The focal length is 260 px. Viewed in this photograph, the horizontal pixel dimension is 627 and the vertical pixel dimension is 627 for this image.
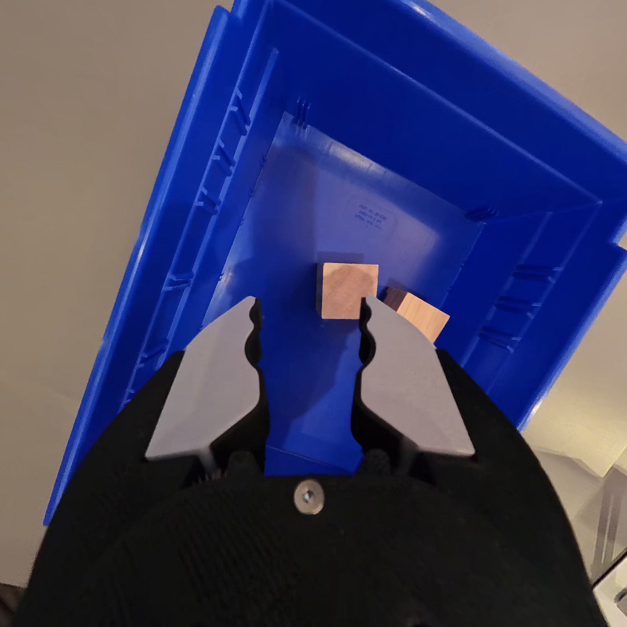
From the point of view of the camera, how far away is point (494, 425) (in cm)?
6.8

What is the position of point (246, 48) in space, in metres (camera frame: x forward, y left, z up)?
(0.116, 0.029, 0.116)

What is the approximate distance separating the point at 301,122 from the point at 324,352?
17.7cm

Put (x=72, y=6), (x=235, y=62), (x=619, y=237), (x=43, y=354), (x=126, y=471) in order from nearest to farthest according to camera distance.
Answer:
1. (x=126, y=471)
2. (x=235, y=62)
3. (x=619, y=237)
4. (x=72, y=6)
5. (x=43, y=354)

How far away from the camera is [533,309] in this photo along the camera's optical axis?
15.9 cm

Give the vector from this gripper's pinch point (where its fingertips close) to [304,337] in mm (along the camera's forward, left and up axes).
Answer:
(82, 7, -27)

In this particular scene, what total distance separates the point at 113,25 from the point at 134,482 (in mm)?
270

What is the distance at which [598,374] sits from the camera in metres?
0.266

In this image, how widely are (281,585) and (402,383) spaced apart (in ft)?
0.180

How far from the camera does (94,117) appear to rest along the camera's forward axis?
0.598 ft

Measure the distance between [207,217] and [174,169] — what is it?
1.73 inches

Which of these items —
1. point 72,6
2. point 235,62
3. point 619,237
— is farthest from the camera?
point 72,6

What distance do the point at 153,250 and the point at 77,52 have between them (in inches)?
7.03

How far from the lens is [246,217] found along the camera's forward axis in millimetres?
203

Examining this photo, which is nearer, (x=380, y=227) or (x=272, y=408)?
(x=380, y=227)

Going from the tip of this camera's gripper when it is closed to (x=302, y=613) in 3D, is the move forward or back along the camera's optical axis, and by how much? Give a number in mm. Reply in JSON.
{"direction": "back", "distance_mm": 108}

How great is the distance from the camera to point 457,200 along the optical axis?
20.8cm

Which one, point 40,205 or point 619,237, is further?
point 40,205

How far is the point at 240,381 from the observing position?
0.264 ft

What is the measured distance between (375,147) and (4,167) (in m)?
0.259

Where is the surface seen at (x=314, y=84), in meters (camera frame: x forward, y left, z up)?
(0.153, -0.001, 0.133)

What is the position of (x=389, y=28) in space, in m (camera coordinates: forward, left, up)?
(0.109, -0.032, 0.118)

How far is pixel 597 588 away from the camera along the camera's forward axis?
1.239ft

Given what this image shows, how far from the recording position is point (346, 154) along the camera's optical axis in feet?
0.655

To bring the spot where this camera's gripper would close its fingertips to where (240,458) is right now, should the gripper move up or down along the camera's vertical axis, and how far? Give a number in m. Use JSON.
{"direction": "down", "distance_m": 0.039}

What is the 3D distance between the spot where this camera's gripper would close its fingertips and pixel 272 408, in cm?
13.6
